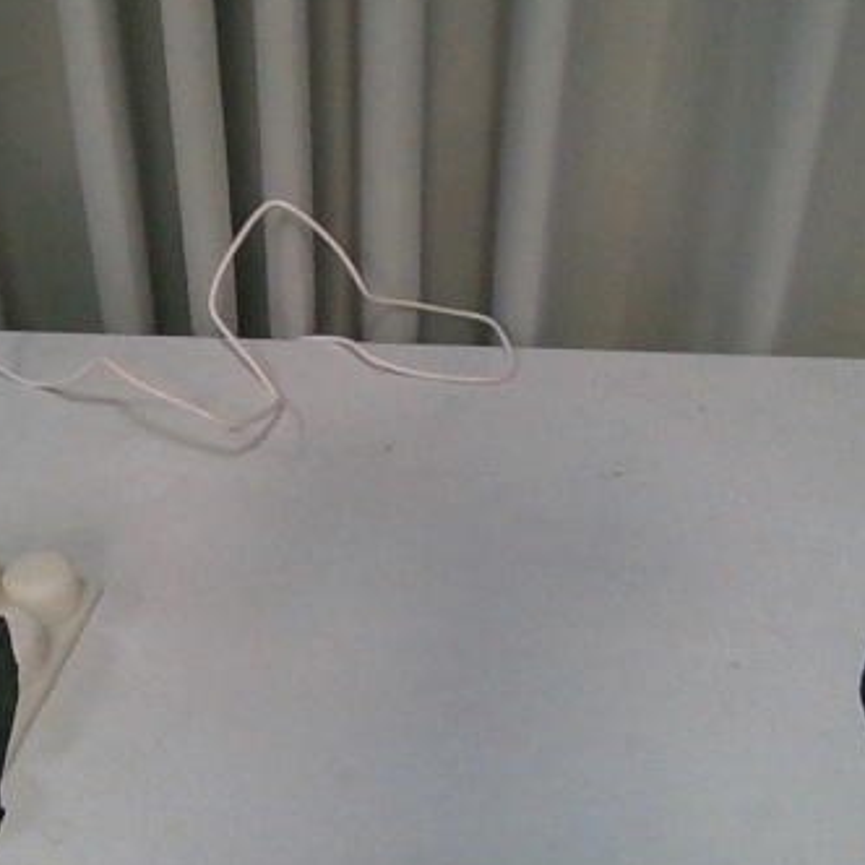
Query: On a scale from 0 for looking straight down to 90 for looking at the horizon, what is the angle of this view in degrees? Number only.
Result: 58
